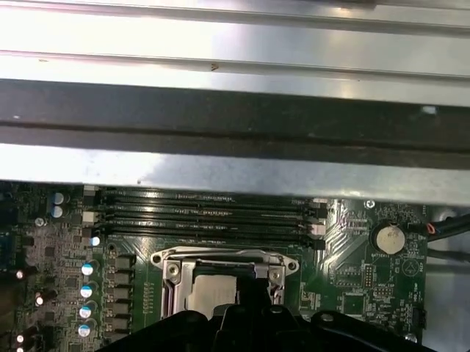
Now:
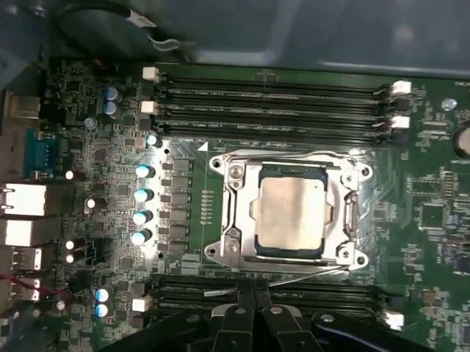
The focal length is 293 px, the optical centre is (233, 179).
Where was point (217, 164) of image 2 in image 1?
[157, 259]
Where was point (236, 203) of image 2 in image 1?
[174, 296]
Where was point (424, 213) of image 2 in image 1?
[345, 302]
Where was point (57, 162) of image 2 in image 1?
[11, 257]
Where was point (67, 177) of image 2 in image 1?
[18, 276]
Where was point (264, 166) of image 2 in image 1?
[198, 263]
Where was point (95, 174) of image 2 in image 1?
[46, 268]
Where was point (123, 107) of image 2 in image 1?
[71, 207]
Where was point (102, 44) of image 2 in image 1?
hidden
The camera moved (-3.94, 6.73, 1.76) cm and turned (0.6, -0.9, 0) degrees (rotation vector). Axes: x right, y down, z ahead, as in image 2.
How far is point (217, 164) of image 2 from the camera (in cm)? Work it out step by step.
Match in image 1: (157, 259)
Lens distortion: small
Corrected for the turn = (157, 259) rotated by (-0.6, 0.9, 0) degrees = (162, 262)
Parallax in y = 262 - 164 = 98 px
Pixels from centre = 262 - 179 = 83 px
Depth = (focal length * move down - pixels from centre * move ahead) / parallax = (293 * 6.73 - 83 * 1.76) / 98 = (1971.89 - 146.08) / 98 = 1825.81 / 98 = 18.6 cm
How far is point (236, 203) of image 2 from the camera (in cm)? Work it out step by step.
Match in image 1: (174, 296)
Lens distortion: small
Corrected for the turn = (174, 296) rotated by (-0.6, 0.9, 0) degrees = (179, 299)
Parallax in y = 299 - 203 = 96 px
Pixels from centre = 299 - 179 = 120 px
Depth = (focal length * move down - pixels from centre * move ahead) / parallax = (293 * 6.73 - 120 * 1.76) / 96 = (1971.89 - 211.2) / 96 = 1760.69 / 96 = 18.3 cm
